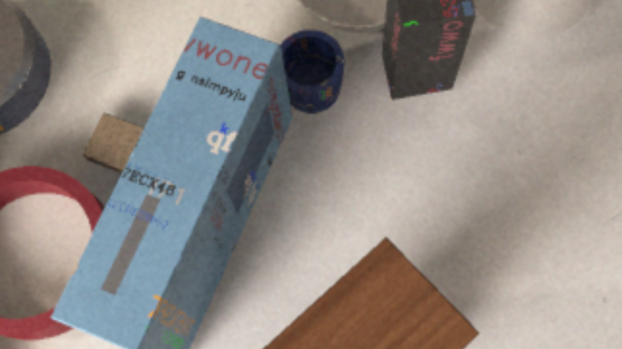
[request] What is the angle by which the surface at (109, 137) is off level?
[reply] 0°
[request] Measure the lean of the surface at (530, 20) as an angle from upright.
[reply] 2°
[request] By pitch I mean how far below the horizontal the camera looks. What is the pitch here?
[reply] 72°
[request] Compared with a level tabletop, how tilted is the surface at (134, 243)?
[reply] 0°
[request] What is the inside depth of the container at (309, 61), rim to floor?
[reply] 30 millimeters
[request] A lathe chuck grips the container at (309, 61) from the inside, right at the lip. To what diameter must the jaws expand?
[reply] 30 millimeters
